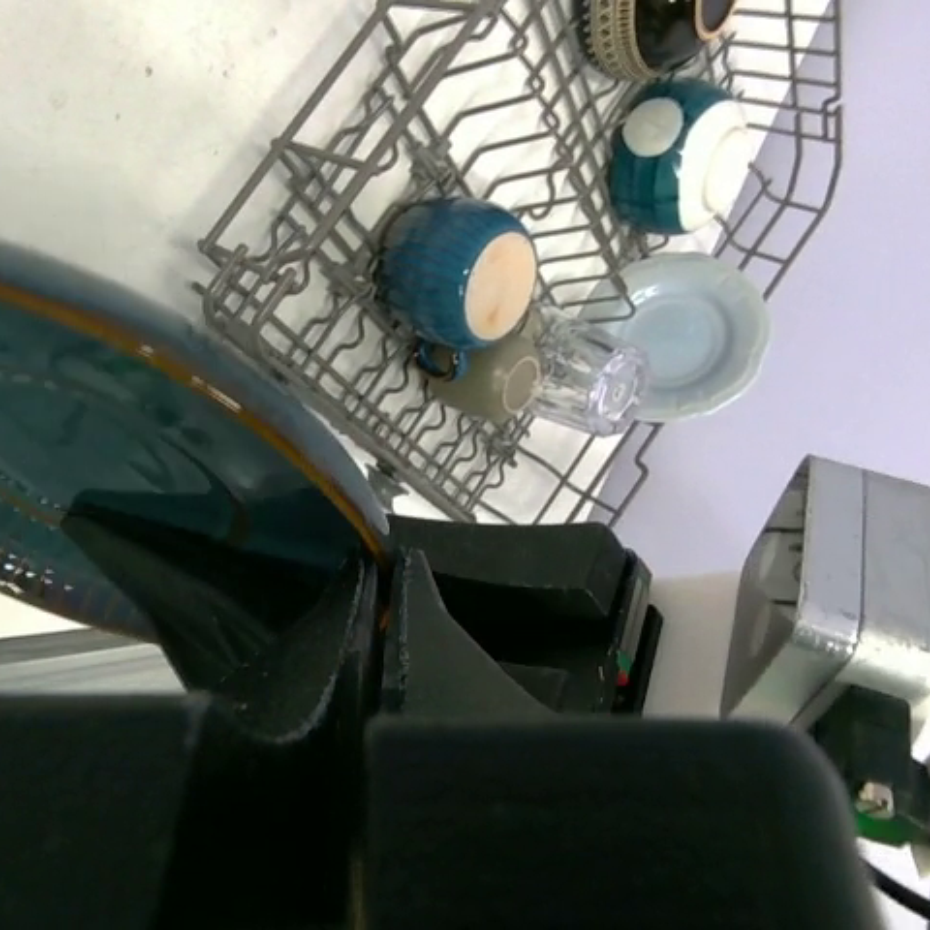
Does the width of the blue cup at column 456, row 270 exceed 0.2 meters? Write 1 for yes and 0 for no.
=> 0
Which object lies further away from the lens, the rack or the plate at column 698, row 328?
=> the plate
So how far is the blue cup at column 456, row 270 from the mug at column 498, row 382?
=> 0.10 meters
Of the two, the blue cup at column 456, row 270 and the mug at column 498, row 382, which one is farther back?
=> the mug
